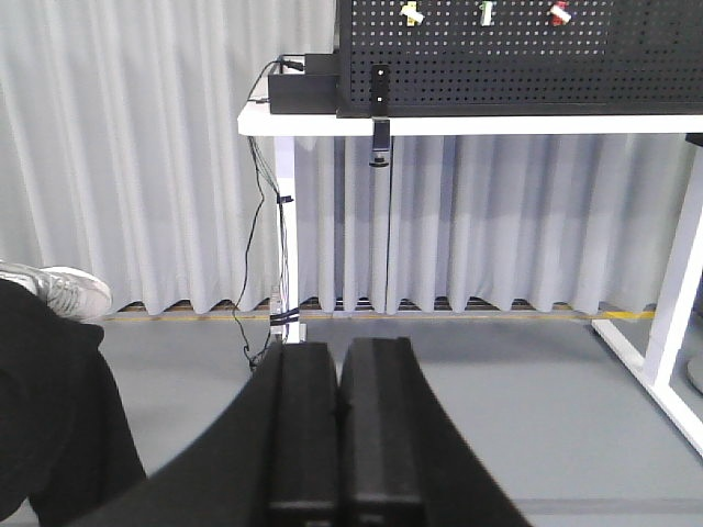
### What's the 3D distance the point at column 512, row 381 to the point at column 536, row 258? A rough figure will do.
roughly 0.5 m

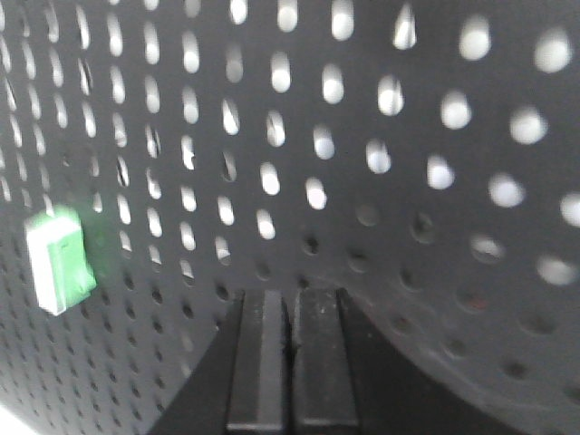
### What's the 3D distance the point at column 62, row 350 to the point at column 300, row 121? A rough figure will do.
roughly 0.2 m

